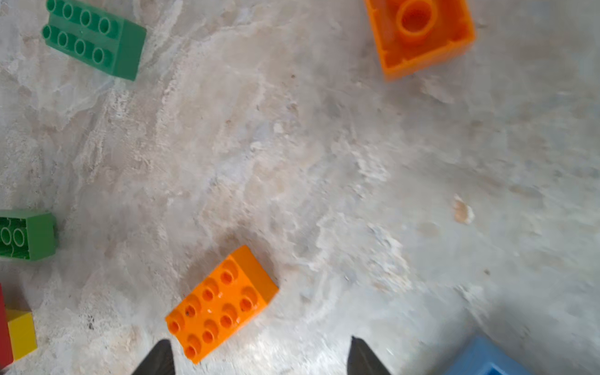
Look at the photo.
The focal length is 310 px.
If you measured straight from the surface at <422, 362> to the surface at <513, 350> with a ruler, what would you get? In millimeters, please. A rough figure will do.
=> 38
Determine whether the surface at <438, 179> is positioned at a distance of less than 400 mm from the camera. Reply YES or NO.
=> YES
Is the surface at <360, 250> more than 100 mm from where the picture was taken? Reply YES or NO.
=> YES
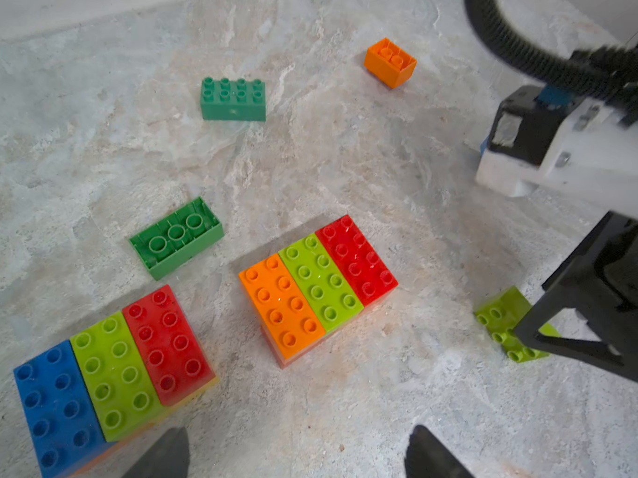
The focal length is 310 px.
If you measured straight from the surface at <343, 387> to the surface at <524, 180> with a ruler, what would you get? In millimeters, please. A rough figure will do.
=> 173
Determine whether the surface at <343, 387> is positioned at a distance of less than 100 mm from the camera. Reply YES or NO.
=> NO
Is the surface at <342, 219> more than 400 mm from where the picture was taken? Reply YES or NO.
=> NO
